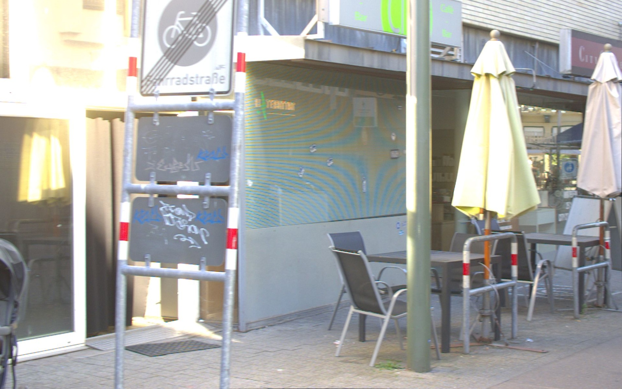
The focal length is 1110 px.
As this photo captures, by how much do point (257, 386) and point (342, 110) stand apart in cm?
418

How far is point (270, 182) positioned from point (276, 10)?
164 cm

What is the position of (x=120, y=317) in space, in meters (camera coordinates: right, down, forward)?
(-1.66, 1.11, 9.79)

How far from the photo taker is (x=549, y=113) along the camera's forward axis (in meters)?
19.4

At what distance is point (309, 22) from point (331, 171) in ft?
4.93

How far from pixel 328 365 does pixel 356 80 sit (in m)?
3.95

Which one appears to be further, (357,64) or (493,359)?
(357,64)

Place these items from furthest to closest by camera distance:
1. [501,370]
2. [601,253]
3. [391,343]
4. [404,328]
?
1. [601,253]
2. [404,328]
3. [391,343]
4. [501,370]

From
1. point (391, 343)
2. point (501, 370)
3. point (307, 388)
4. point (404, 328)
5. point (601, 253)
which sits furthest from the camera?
point (601, 253)

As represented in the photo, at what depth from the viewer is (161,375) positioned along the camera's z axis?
8179mm

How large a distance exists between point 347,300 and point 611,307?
335cm

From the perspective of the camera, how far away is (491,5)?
14.2 metres

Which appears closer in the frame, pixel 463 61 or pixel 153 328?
pixel 153 328

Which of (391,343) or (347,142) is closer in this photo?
(391,343)

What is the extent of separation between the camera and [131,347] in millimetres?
9212

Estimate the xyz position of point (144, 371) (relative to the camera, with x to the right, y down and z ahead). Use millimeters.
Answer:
(-1226, 1344, 8299)

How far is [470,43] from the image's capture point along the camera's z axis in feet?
45.7

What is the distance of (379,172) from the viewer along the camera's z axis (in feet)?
39.7

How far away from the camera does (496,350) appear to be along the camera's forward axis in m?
9.41

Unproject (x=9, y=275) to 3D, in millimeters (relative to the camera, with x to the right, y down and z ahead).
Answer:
(-1769, 500, 6564)

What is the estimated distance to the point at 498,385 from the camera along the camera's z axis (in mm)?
8015

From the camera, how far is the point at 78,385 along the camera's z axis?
778 cm

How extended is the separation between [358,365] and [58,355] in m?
2.37
